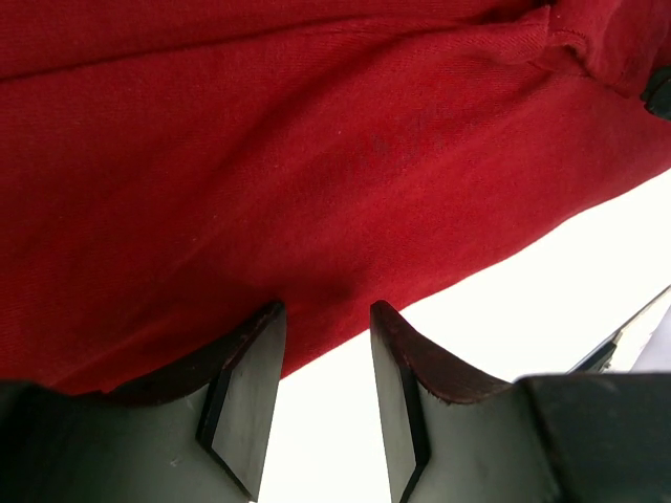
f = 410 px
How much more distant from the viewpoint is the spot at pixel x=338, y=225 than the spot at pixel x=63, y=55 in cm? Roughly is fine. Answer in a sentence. The depth gap between the spot at pixel x=63, y=55 and the farther spot at pixel x=338, y=225 is 6 centimetres.
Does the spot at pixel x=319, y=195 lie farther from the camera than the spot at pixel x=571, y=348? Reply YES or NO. NO
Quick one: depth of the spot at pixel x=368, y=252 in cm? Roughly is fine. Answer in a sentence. The depth of the spot at pixel x=368, y=252 is 14 centimetres.
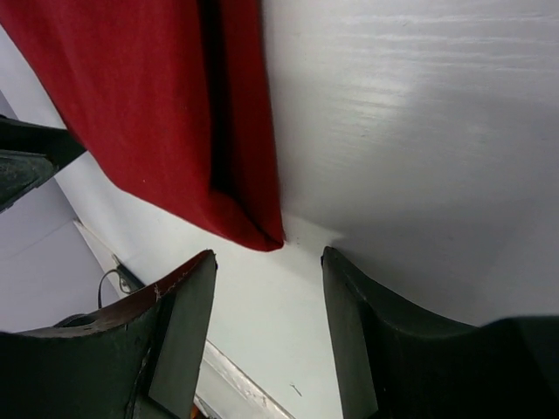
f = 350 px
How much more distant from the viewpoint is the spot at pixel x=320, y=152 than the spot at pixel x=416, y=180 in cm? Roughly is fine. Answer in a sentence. The depth gap between the spot at pixel x=416, y=180 and the farther spot at pixel x=320, y=152 is 2 centimetres.
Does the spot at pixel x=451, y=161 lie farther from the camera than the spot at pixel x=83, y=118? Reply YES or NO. NO
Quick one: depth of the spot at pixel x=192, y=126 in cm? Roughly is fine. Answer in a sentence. The depth of the spot at pixel x=192, y=126 is 12 centimetres.
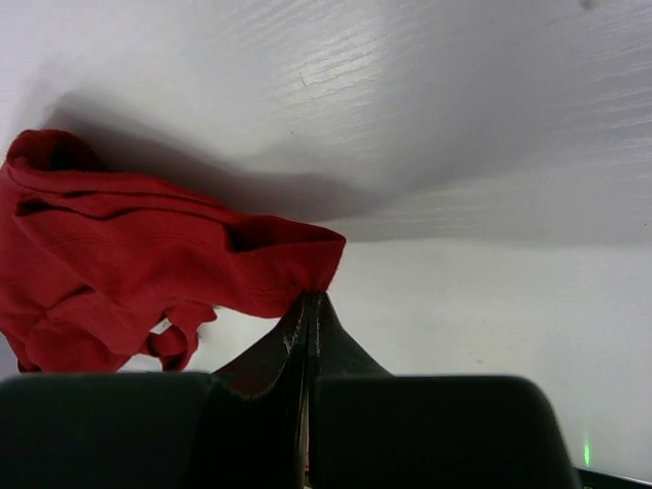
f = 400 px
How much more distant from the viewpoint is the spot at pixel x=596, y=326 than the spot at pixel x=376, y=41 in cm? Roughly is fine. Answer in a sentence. The depth gap between the spot at pixel x=376, y=41 and the farther spot at pixel x=596, y=326 is 8 centimetres.
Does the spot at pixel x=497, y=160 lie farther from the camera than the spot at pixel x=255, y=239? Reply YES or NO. NO
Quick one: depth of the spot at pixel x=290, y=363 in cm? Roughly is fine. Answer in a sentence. The depth of the spot at pixel x=290, y=363 is 8 centimetres.
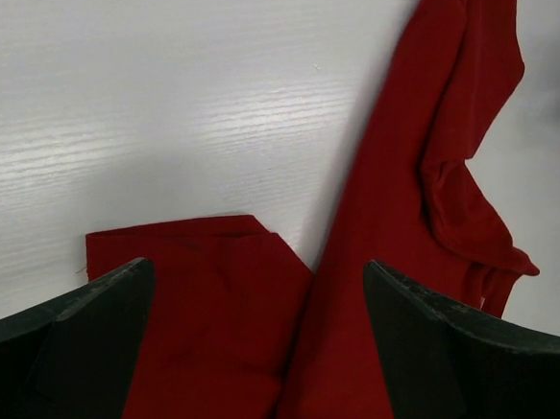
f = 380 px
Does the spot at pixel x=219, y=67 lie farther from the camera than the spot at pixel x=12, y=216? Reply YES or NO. YES
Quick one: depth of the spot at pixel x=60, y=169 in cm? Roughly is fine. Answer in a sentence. The depth of the spot at pixel x=60, y=169 is 21 centimetres.
